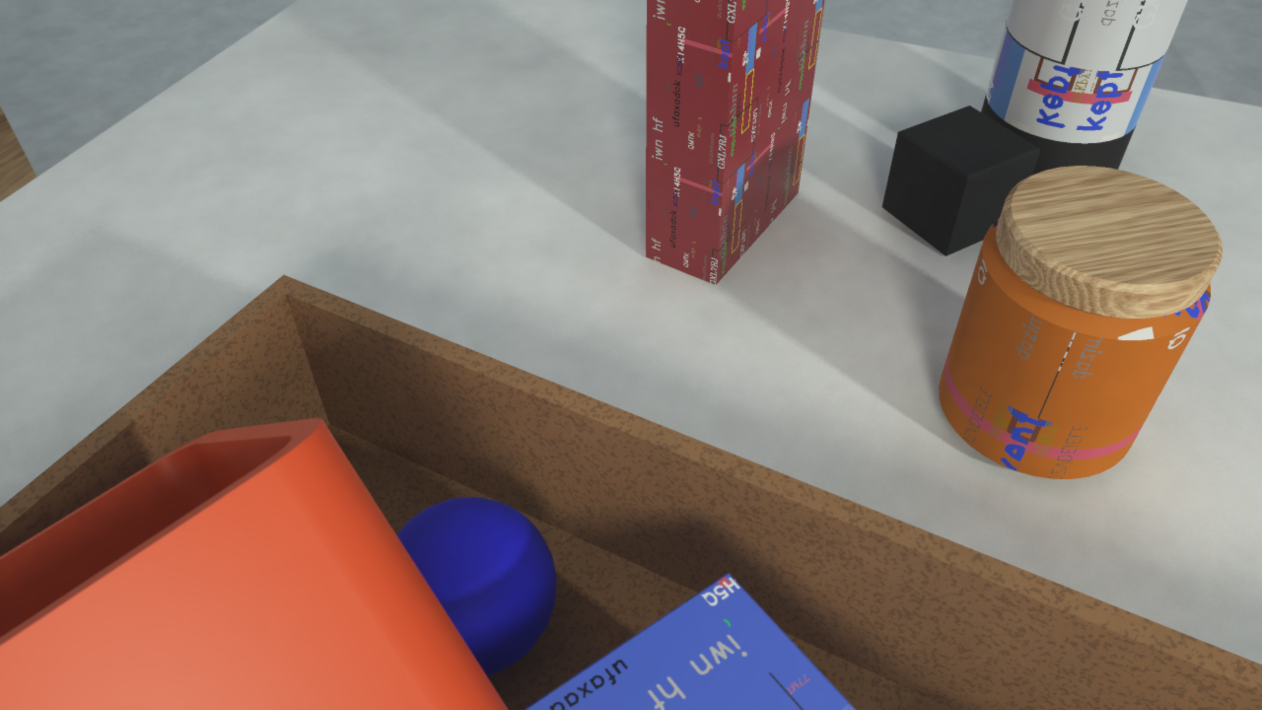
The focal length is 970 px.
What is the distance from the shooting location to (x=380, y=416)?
38.1cm

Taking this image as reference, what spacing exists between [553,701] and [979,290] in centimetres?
21.9

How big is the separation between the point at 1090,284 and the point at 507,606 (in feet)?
0.702

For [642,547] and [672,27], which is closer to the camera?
[642,547]

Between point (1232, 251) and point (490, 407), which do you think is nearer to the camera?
point (490, 407)

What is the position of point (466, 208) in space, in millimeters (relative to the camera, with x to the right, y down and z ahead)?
(-87, -78, 517)

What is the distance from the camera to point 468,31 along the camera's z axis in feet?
2.165

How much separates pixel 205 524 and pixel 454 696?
0.059 meters

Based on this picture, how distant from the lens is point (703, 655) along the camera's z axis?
0.251m

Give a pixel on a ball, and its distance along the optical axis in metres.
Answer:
[485,575], 0.293 metres

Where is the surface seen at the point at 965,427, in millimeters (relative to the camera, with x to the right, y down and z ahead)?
(134, 29, 390)

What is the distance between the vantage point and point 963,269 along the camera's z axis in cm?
47.9

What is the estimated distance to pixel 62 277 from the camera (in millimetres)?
479

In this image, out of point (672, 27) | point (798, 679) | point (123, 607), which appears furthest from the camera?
point (672, 27)

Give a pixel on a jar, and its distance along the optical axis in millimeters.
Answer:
(1077, 319), 329 millimeters

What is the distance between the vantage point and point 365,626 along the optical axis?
18.1cm

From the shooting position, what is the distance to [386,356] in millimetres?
349

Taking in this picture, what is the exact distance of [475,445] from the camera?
0.358m

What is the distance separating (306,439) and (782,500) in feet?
0.509
